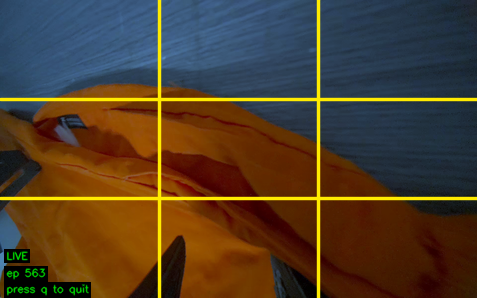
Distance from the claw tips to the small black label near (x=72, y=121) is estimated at 169 millimeters.
